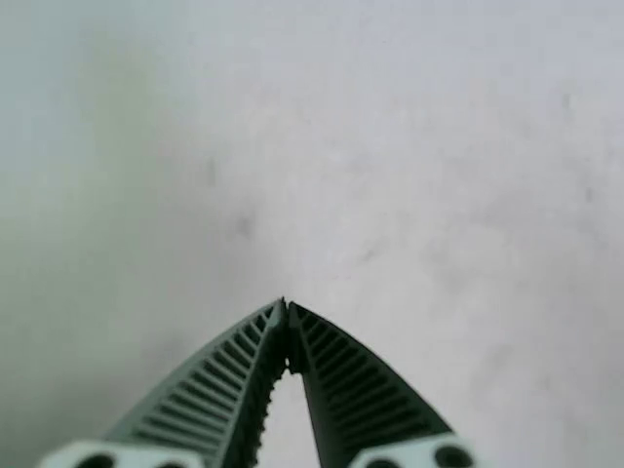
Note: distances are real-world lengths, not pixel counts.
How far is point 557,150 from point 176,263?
14.3 cm

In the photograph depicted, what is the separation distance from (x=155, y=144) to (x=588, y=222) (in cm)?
15.8

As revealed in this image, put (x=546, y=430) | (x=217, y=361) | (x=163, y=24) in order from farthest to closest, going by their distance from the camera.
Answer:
(x=163, y=24) → (x=546, y=430) → (x=217, y=361)

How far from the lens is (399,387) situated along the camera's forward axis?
0.090 m

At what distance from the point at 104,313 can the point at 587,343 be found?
169 millimetres

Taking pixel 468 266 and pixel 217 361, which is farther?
pixel 468 266

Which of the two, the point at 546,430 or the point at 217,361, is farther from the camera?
the point at 546,430

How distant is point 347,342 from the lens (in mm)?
106

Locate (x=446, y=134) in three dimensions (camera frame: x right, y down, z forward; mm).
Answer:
(53, -34, 162)

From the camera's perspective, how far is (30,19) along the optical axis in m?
0.172

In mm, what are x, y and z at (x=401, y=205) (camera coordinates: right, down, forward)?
(36, -8, 159)

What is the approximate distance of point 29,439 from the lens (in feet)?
0.504

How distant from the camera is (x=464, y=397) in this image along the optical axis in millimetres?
152

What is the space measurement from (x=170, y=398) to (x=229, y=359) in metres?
0.016

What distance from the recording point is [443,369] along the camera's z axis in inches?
6.01

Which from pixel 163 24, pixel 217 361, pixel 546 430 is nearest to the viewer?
pixel 217 361

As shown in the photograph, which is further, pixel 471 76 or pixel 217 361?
pixel 471 76

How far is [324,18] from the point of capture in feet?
0.555

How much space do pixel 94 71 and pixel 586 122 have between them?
0.601 ft

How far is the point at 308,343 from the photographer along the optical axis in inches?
4.26

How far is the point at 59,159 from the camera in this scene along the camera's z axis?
166 mm

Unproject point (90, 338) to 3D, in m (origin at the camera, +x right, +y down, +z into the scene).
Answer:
(-0.075, 0.039, 0.158)

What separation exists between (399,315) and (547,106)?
0.305ft
